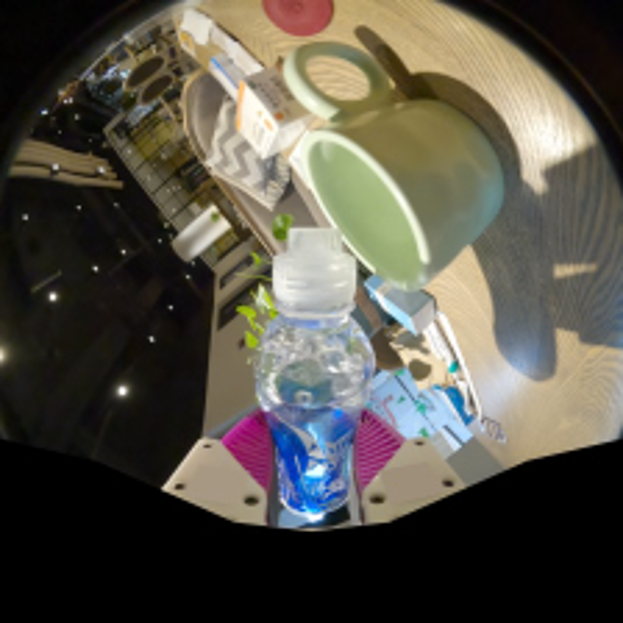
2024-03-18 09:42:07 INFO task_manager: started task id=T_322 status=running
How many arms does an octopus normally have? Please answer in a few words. It has eight arms.
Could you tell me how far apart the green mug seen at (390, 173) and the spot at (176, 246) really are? 543.7 cm.
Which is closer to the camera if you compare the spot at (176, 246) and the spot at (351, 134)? The spot at (351, 134).
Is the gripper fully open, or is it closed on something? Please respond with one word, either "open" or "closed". Closed
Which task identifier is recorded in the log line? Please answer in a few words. The identifier is T_322.
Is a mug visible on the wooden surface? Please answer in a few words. Yes, a mug is visible.
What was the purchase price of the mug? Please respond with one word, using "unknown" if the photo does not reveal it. Unknown
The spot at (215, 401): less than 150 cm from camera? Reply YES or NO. NO.
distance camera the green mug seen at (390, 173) 6.8 cm.
